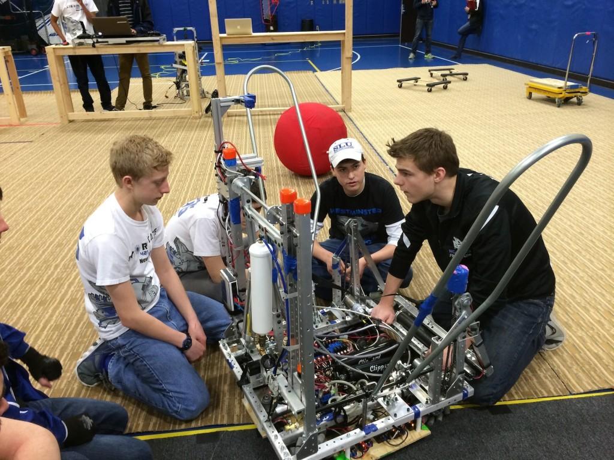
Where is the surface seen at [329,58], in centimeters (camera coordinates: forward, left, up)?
(1280, -61, 463)

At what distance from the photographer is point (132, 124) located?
21.6 feet

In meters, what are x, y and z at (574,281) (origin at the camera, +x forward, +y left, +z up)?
(2.85, -1.61, -0.31)

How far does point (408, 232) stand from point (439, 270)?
35.9 inches

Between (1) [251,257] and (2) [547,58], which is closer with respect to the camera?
(1) [251,257]

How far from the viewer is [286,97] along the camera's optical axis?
8.00 metres

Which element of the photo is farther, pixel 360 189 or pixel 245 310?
pixel 360 189

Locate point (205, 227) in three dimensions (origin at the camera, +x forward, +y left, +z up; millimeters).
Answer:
(2316, 497, 15)

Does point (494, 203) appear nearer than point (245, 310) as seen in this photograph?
Yes

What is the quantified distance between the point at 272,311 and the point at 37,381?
88cm

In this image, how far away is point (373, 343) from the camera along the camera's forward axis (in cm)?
217

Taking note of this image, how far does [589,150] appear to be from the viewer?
1120mm

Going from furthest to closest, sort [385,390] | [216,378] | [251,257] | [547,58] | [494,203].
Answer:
[547,58] → [216,378] → [385,390] → [251,257] → [494,203]

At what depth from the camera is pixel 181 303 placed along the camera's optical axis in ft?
7.38

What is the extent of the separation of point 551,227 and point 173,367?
2849 mm

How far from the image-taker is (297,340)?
1.56m

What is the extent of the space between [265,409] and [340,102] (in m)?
6.12

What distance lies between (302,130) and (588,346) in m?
1.76

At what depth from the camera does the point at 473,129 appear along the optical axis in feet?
19.3

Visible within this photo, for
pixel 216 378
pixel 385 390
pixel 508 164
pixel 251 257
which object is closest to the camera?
pixel 251 257

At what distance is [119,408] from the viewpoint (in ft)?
5.95

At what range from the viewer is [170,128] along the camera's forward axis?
6324mm

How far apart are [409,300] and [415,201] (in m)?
0.77
